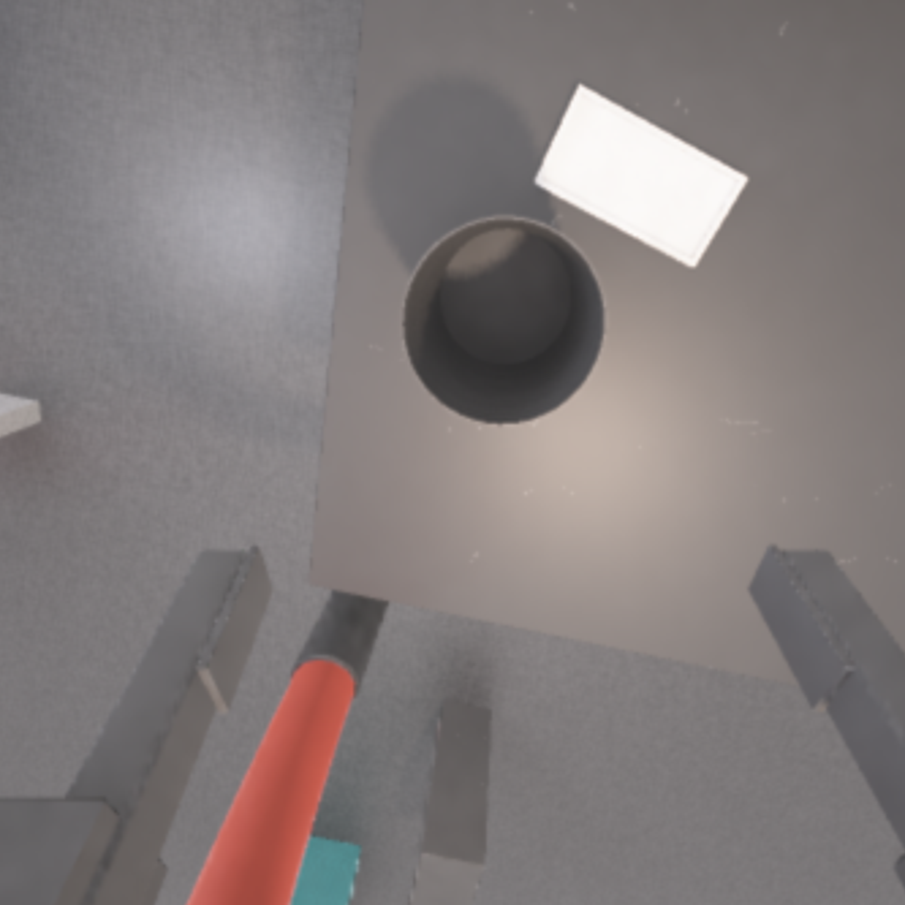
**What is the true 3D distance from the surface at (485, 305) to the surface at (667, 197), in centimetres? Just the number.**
18.0

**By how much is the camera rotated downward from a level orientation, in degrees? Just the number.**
68

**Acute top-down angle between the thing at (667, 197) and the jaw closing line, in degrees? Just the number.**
25

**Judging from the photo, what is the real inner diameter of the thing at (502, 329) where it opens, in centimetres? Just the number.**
12.6

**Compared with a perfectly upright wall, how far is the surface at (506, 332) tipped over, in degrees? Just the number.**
90

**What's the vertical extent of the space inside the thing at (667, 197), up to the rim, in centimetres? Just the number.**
0.8

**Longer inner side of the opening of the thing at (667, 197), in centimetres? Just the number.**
14.9

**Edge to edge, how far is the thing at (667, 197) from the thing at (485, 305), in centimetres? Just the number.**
3.5

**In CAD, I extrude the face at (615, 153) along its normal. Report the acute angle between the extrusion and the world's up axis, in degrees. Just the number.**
0

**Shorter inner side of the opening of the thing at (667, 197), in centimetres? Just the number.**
6.8

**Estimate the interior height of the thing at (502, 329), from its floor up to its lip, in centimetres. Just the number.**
18.2

